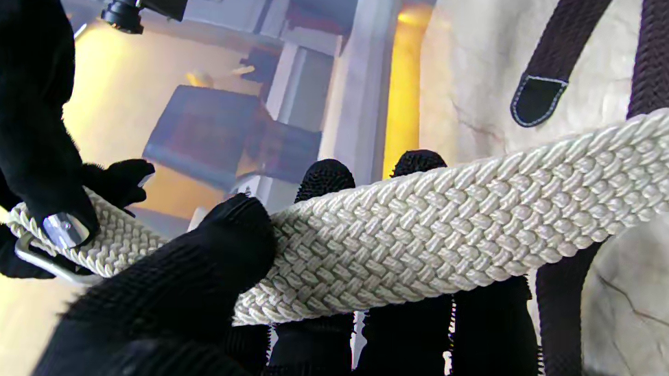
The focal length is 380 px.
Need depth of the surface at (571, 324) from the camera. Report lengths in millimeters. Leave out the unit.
224
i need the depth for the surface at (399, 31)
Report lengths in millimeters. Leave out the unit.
818
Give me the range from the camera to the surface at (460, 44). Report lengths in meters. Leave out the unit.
0.570
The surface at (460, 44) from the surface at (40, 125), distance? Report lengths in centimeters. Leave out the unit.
54.8
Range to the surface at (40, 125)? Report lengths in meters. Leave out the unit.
0.143
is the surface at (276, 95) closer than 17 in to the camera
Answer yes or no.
No.
